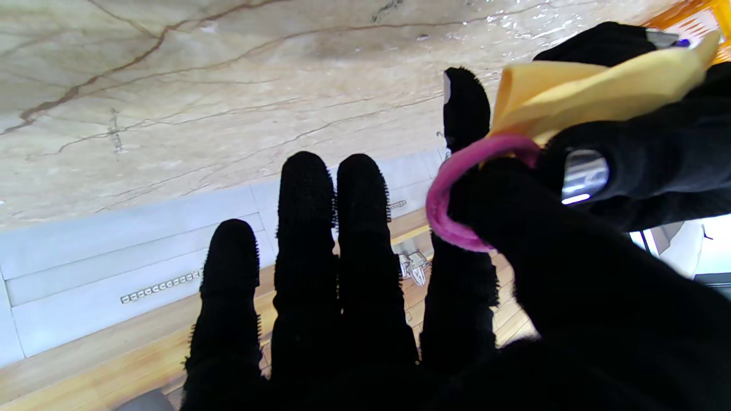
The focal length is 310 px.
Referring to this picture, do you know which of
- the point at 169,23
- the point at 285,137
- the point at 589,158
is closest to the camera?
the point at 589,158

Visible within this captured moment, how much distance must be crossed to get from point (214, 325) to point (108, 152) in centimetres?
18.0

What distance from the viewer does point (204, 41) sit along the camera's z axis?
14.0 centimetres

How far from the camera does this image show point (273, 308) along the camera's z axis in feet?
1.345

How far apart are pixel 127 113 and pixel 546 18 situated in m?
0.286

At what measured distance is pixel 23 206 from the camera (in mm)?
249

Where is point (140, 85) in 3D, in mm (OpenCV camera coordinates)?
(-113, -60, 155)

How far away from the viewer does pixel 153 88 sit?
0.161m

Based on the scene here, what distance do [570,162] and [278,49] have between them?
146 millimetres

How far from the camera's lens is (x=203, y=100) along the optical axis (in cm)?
18.8

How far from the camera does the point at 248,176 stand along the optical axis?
380 millimetres

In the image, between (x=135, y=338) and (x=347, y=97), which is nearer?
(x=347, y=97)

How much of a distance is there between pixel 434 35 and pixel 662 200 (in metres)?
0.152

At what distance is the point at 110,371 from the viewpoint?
1.039ft

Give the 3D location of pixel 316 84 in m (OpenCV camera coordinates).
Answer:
(-0.033, -0.082, 0.214)

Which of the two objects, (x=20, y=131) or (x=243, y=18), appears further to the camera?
(x=20, y=131)

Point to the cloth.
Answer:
[577, 91]

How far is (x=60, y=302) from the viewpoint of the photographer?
0.308 metres

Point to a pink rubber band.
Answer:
[456,193]
